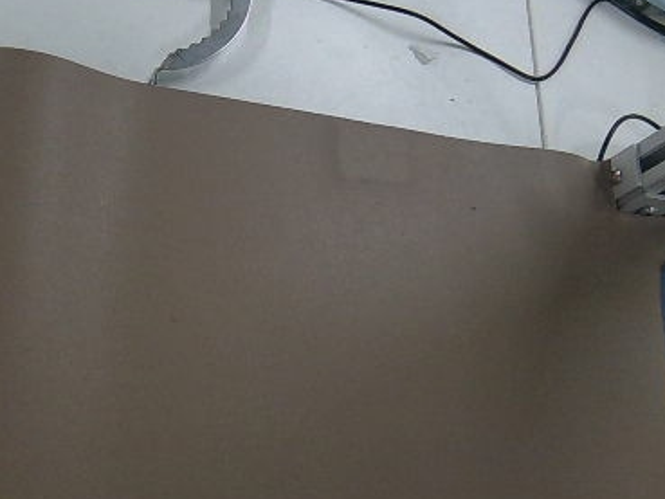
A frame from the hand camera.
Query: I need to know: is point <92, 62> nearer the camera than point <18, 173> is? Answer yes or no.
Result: no
